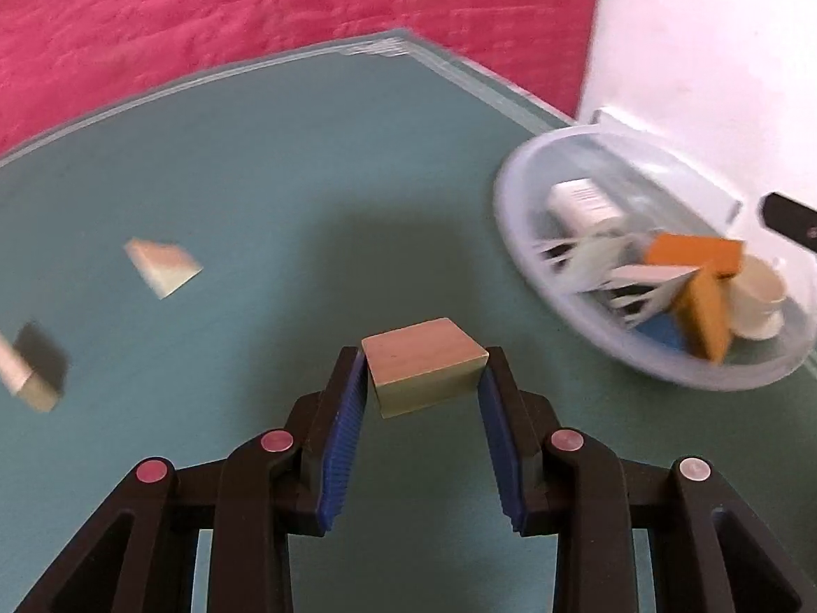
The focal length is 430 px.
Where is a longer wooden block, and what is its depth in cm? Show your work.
Pixel: (421, 365)
Edges: (372, 379), (481, 347)
Size in pixels = √((481 − 372)² + (379 − 347)²) = 114 px
Actual size ≈ 3.1 cm
Distance = focal length × actual size ÷ size in pixels = 430 × 3.1 ÷ 114 = 11.7 cm
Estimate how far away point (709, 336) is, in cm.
18.6
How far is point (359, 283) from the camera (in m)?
0.234
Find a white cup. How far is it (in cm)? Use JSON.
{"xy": [755, 292], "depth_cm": 20.7}
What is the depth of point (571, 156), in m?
0.306
